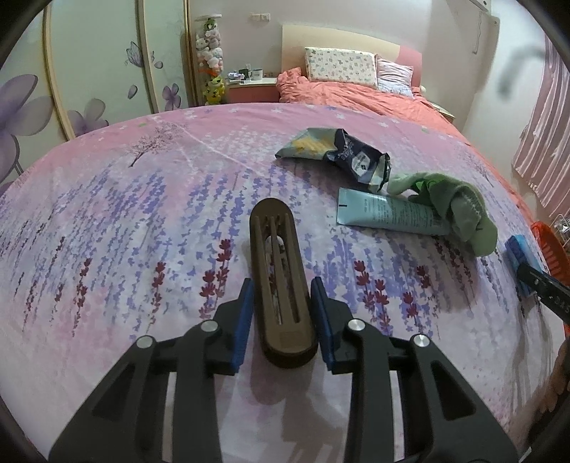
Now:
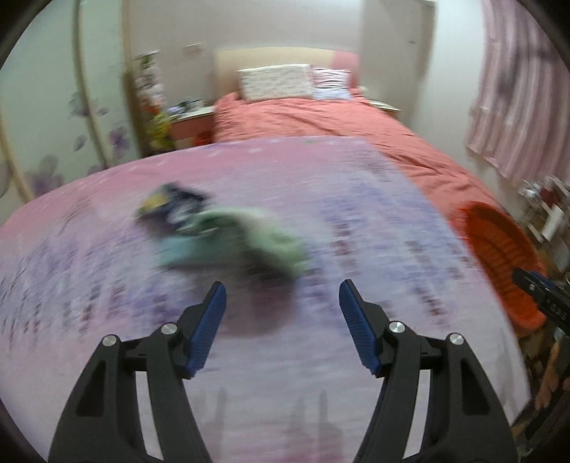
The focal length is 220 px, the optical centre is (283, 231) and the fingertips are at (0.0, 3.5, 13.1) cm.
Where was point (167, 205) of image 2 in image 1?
[339, 152]
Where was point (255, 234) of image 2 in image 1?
[481, 206]
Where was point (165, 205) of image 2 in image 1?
[336, 152]
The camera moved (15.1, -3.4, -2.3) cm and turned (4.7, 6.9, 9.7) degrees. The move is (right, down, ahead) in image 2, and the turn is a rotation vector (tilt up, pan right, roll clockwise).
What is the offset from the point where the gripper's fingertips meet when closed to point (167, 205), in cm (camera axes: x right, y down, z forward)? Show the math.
Match in image 1: (339, 152)
Lens distortion: too large to triangulate
Depth ≈ 22.3 cm
Right of the camera ≈ -13.2 cm
Down from the camera ≈ -3.1 cm
Offset = (right, down, depth) − fingertips = (-13.2, -3.1, 22.3) − (0.0, 3.5, 13.1) = (-13.2, -6.6, 9.2) cm
Between the fingers? no
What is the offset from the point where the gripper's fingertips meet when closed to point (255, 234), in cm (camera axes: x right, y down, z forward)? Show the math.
Match in image 1: (481, 206)
Lens distortion: too large to triangulate
Depth ≈ 15.3 cm
Right of the camera = (x − centre x) × depth ÷ focal length = (255 − 283) × 15.3 ÷ 220 = -1.9 cm
Down from the camera = (y − centre y) × depth ÷ focal length = (234 − 231) × 15.3 ÷ 220 = 0.2 cm
Offset = (right, down, depth) − fingertips = (-1.9, 0.2, 15.3) − (0.0, 3.5, 13.1) = (-1.9, -3.3, 2.2) cm
Between the fingers? no
